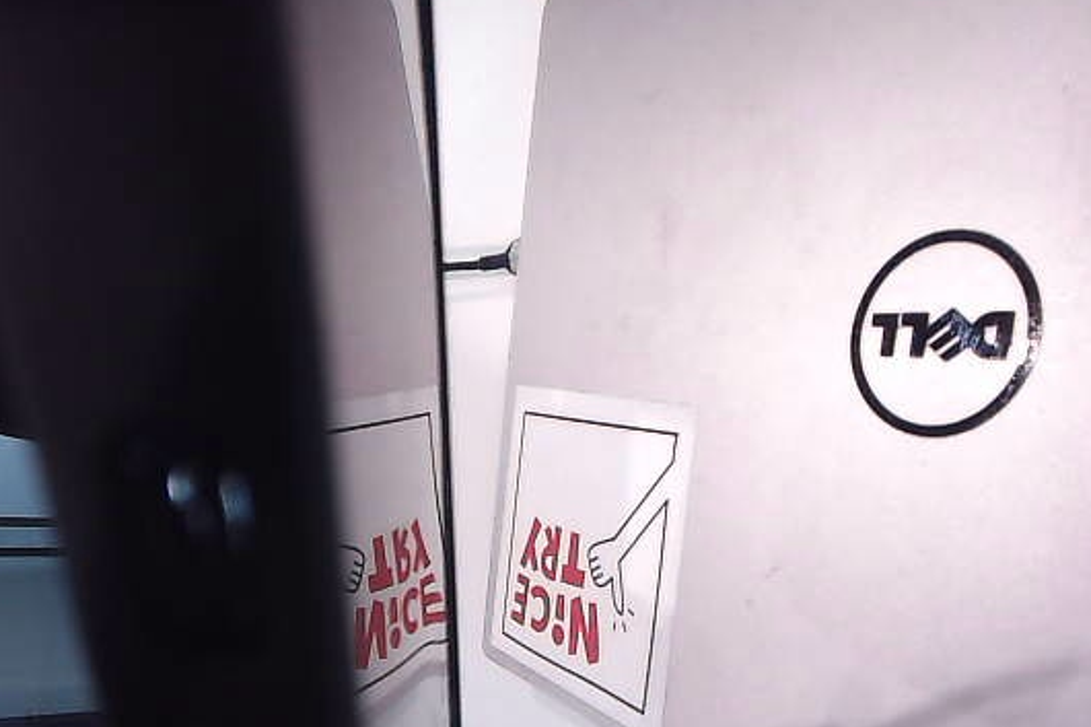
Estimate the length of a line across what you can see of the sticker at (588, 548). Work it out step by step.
Physical size ~ 9.0 cm
Edge pixels: (572, 695), (606, 399)
Apparent size = sqrt((606 - 572)**2 + (695 - 399)**2) = 298 px
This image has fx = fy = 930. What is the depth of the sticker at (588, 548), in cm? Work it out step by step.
Distance = focal length * physical size / apparent size = 930 * 9.0 / 298 = 28.1 cm
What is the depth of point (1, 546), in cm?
327.9
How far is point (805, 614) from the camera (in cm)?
20.9
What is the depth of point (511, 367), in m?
0.322
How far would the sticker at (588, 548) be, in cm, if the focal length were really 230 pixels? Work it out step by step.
Distance = focal length * physical size / apparent size = 230 * 9.0 / 298 = 6.9 cm
